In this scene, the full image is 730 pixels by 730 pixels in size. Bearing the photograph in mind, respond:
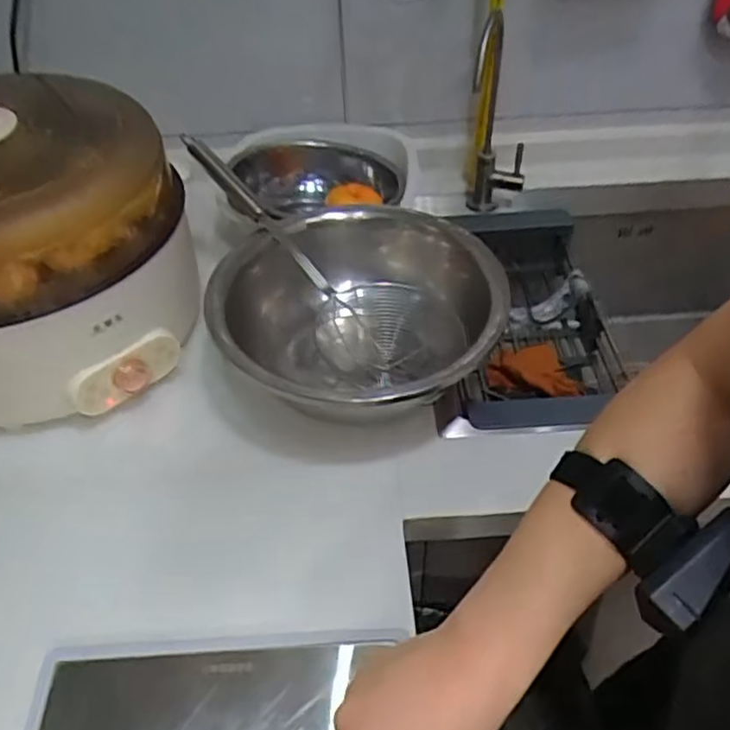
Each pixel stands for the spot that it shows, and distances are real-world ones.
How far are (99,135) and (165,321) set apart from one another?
0.182 m

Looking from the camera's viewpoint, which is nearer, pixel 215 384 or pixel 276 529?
pixel 276 529

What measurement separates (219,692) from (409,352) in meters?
0.403

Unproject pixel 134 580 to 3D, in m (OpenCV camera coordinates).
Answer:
(-0.199, 0.186, 0.585)

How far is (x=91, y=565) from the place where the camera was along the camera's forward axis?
585mm

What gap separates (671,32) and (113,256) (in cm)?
74.8

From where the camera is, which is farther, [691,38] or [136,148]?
[691,38]

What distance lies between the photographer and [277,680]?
1.613 feet

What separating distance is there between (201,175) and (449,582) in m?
0.574

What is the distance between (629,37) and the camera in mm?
866

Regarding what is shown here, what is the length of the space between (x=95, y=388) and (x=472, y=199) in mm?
556

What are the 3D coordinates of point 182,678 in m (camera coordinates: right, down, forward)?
(-0.135, 0.232, 0.497)

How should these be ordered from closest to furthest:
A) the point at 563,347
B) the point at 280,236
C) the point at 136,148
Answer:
the point at 136,148 → the point at 280,236 → the point at 563,347

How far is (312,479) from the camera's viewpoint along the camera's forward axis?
64.3cm

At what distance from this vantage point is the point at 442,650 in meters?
0.350

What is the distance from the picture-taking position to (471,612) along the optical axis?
35.9 cm

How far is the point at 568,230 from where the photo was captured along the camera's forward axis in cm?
93.0

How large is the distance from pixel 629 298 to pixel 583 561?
0.766 meters

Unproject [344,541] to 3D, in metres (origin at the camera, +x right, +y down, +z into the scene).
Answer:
(-0.018, 0.158, 0.605)

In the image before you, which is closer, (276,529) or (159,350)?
(276,529)

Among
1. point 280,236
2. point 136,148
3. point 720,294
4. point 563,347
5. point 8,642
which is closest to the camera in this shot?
point 8,642

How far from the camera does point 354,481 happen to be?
64.0cm

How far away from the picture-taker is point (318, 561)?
0.597 m
